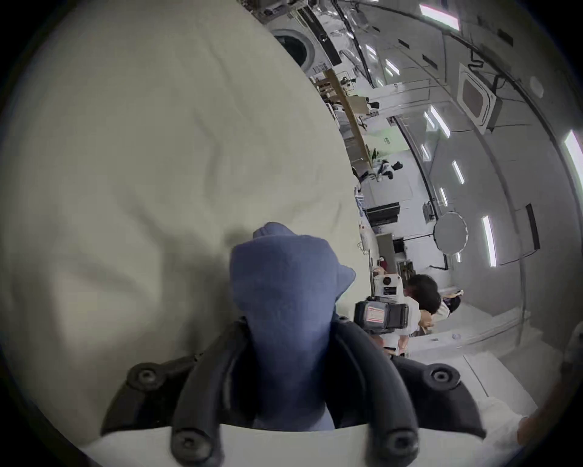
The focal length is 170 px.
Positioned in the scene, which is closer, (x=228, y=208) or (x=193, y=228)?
(x=193, y=228)

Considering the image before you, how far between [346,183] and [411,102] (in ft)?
24.059

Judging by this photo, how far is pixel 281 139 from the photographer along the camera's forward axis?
22.8cm

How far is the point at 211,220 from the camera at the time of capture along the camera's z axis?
10.9cm

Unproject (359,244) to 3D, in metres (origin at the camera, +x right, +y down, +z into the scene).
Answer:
(0.251, 0.039, 0.615)

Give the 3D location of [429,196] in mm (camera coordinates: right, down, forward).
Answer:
(5592, -1505, 5488)

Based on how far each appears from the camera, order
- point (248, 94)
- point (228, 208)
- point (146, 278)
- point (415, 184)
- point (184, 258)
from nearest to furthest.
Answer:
point (146, 278)
point (184, 258)
point (228, 208)
point (248, 94)
point (415, 184)

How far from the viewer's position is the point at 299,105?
1.193ft

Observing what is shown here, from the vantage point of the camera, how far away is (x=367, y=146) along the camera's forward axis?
14.607 ft

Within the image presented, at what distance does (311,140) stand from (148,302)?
16.49 inches

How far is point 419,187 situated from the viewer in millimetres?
5554

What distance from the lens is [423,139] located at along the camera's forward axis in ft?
17.048

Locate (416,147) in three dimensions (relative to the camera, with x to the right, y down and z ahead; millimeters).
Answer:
(5159, -3568, 5397)

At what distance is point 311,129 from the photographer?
1.281 feet

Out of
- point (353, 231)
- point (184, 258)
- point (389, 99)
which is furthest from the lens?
point (389, 99)

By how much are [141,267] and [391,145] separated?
5.739 metres

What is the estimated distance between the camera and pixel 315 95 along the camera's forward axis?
69.8cm

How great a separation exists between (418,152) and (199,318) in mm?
8195

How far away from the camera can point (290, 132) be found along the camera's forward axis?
0.866 ft

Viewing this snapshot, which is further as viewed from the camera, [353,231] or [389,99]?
[389,99]

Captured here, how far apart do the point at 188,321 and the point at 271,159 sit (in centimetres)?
18.3

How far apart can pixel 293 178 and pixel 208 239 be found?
16.5cm

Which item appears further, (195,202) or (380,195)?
(380,195)
